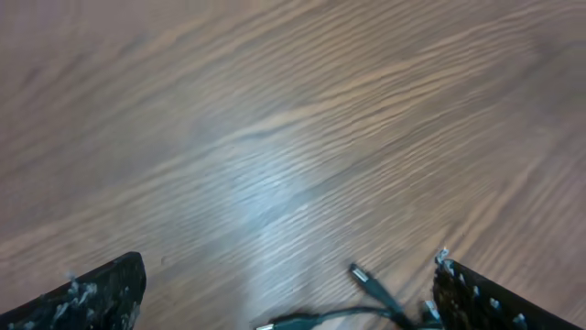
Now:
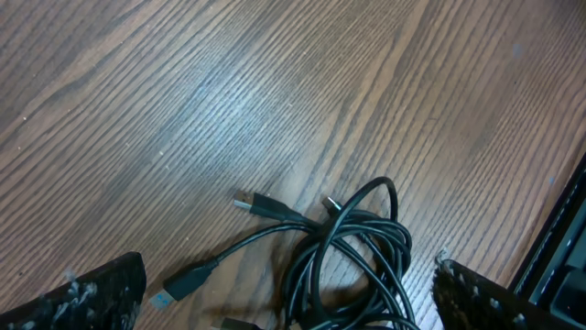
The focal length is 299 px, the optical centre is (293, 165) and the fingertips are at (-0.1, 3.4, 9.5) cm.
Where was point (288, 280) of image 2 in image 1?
out of view
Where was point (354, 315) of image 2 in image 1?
out of view
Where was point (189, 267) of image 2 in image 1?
[293, 315]
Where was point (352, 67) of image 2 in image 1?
[466, 198]
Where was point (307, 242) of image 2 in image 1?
out of view
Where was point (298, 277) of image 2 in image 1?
out of view
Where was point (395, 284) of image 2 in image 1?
out of view
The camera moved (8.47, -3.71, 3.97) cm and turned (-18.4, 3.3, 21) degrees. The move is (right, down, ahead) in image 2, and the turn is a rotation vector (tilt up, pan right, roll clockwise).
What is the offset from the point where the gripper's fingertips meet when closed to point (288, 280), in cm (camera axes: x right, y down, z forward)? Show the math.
Same point in image 1: out of view, so can't triangulate
Estimated depth ≈ 20.2 cm
Right of the camera = (x − centre x) × depth / focal length = (288 − 293) × 20.2 / 299 = -0.3 cm
Down from the camera = (y − centre y) × depth / focal length = (280 − 165) × 20.2 / 299 = 7.8 cm
Offset = (right, down, depth) − fingertips = (-0.3, 7.8, 20.2) − (-0.1, 3.4, 9.5) = (-0.2, 4.4, 10.7) cm
Is that point where the fingertips would close? no
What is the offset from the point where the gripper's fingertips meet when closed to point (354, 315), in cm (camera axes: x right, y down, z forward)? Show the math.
Same point in image 1: out of view, so can't triangulate
Estimated depth ≈ 20.4 cm
Right of the camera = (x − centre x) × depth / focal length = (354 − 293) × 20.4 / 299 = 4.2 cm
Down from the camera = (y − centre y) × depth / focal length = (315 − 165) × 20.4 / 299 = 10.2 cm
Offset = (right, down, depth) − fingertips = (4.2, 10.2, 20.4) − (-0.1, 3.4, 9.5) = (4.3, 6.8, 10.9) cm
Is that point where the fingertips would close? no
